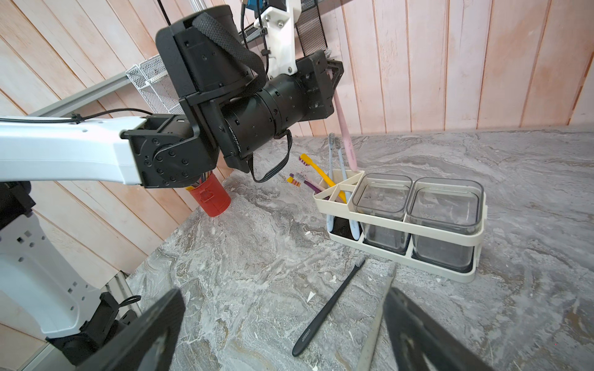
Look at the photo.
From the viewpoint of this photo, the spot at (362, 116) is sixty-nine centimetres away.
In this image, the depth of the spot at (402, 138) is roughly fifty-eight centimetres.
Looking at the spot at (531, 157) and the spot at (529, 274), the one further back is the spot at (531, 157).
From where the picture was taken, the spot at (426, 162) is about forty-nine centimetres away.
